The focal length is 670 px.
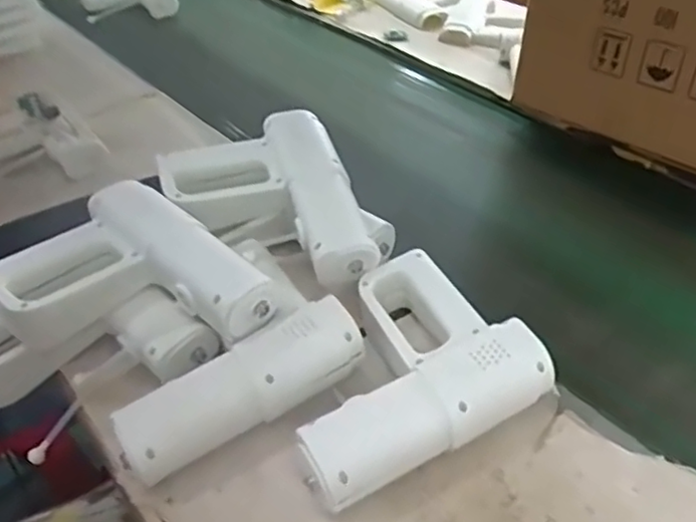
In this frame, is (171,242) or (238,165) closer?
(171,242)

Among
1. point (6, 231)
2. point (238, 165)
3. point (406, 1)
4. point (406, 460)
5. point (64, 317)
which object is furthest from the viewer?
point (406, 1)

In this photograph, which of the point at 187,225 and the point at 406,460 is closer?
the point at 406,460

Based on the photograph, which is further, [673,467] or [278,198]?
[278,198]

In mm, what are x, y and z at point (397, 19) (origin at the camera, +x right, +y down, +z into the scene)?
(109, -533, 1469)

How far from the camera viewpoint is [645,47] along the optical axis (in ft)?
2.594

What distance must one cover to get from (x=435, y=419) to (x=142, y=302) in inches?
11.91

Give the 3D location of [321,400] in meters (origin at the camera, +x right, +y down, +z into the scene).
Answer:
(-0.023, 0.122, 0.583)

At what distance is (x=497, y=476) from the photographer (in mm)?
515

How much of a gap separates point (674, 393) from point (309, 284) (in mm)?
375

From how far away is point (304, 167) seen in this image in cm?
69.7

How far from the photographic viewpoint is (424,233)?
0.753 meters

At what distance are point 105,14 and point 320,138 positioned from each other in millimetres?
1357

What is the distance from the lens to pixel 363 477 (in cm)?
48.4

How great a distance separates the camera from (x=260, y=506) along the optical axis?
1.672 feet

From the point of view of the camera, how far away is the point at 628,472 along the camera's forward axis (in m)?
0.514

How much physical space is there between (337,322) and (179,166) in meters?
0.255

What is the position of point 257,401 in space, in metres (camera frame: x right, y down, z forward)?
(-0.074, 0.114, 0.543)

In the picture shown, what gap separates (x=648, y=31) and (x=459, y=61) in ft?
1.704

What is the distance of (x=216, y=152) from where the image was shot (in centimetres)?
70.7

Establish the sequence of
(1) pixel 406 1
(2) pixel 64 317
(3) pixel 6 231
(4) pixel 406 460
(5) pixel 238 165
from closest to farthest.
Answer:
(4) pixel 406 460 → (2) pixel 64 317 → (5) pixel 238 165 → (3) pixel 6 231 → (1) pixel 406 1

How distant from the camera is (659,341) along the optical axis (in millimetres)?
650

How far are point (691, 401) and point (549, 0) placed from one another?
54.9 centimetres
